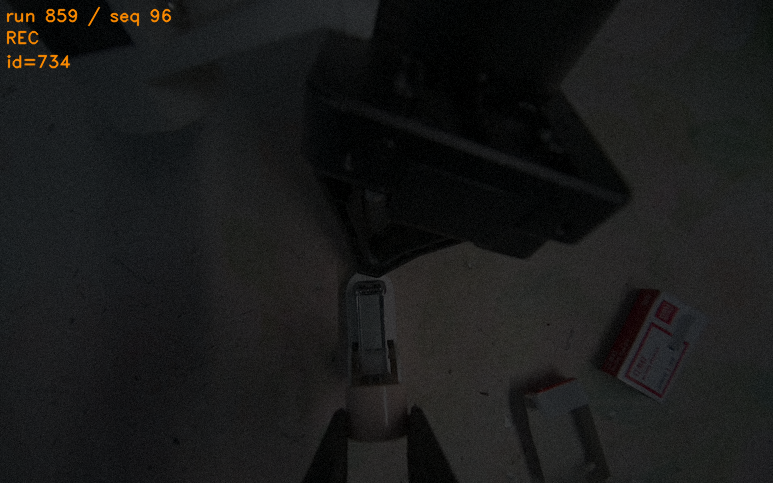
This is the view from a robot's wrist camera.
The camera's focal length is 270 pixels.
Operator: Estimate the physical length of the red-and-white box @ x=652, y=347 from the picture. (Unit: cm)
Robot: I'd guess 5.1cm.
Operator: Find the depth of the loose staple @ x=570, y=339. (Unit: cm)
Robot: Approximately 16.2cm.
